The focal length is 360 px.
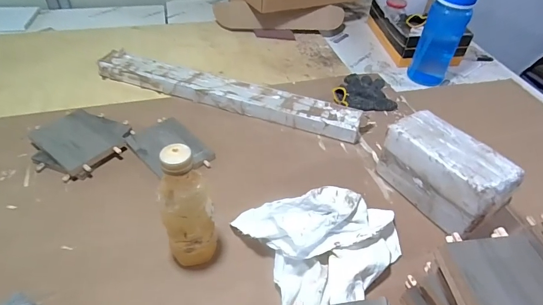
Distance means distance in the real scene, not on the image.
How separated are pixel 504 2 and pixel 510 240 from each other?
1.426m

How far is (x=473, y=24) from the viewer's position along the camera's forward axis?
1597 mm

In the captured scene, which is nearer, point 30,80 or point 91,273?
point 91,273

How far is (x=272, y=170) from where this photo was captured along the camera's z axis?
751 millimetres

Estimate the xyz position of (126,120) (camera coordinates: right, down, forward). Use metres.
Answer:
(-0.322, -0.072, 0.793)

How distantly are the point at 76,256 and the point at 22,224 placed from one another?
125 mm

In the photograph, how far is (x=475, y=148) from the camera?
605mm

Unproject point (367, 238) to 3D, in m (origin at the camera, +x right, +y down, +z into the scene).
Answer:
(0.154, 0.138, 0.573)

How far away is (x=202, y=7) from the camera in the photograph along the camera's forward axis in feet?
4.358

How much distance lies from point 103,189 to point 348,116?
0.526 metres

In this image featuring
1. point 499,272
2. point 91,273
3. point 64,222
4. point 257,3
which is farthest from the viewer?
point 257,3

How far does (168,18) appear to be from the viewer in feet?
4.067

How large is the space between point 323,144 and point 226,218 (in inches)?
11.06

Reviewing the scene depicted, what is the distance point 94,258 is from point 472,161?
624mm

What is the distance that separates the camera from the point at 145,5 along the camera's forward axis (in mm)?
1322

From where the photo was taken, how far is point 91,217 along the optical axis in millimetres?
610

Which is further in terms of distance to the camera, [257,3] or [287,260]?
[257,3]

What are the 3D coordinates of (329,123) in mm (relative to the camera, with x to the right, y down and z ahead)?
(126, -63, 778)

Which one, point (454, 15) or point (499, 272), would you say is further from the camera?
point (454, 15)

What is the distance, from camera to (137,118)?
2.621ft

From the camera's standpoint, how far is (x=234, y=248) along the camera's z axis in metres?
0.584

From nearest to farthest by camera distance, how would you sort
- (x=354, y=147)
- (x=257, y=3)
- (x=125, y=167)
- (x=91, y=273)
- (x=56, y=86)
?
1. (x=91, y=273)
2. (x=125, y=167)
3. (x=354, y=147)
4. (x=56, y=86)
5. (x=257, y=3)

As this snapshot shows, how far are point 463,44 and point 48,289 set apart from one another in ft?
3.885
